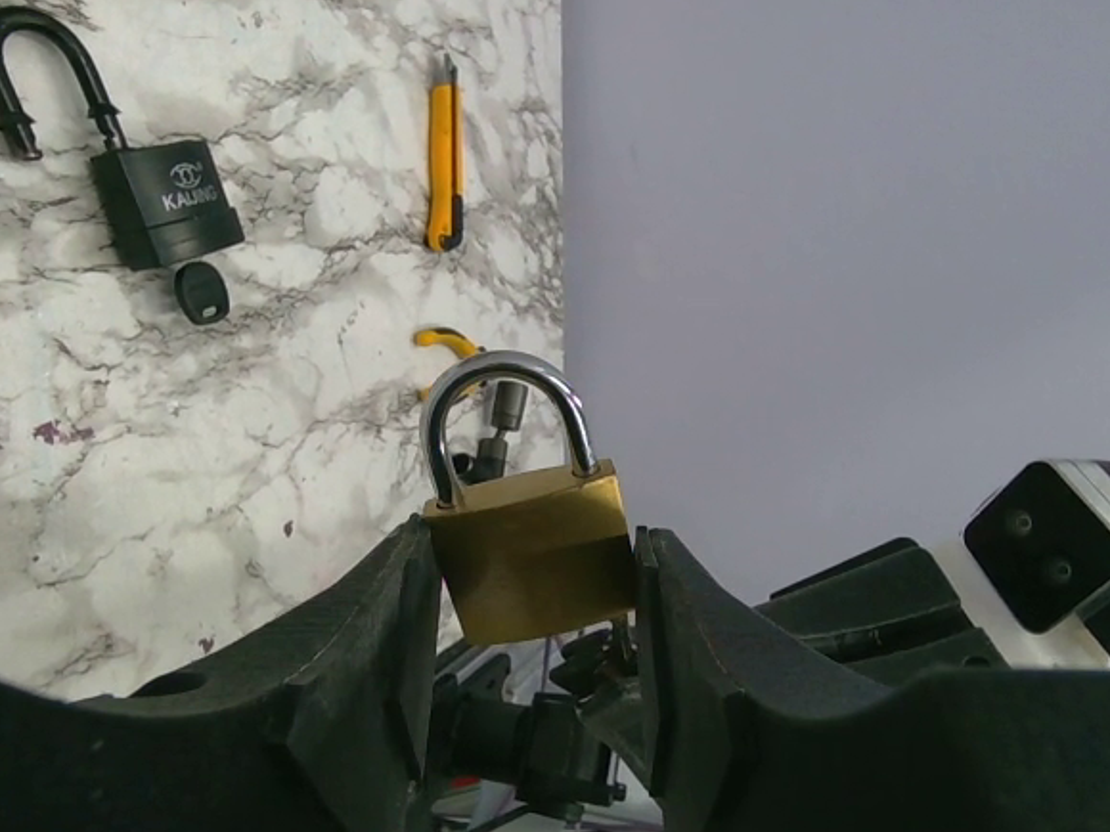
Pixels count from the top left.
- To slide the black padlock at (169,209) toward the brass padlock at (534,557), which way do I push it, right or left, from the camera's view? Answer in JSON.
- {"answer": "right"}
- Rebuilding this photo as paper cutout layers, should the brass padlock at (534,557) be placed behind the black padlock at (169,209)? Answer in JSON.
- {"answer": "no"}
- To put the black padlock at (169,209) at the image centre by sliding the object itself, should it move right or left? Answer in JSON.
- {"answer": "right"}
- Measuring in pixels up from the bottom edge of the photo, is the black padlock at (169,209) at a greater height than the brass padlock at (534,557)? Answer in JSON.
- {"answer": "yes"}
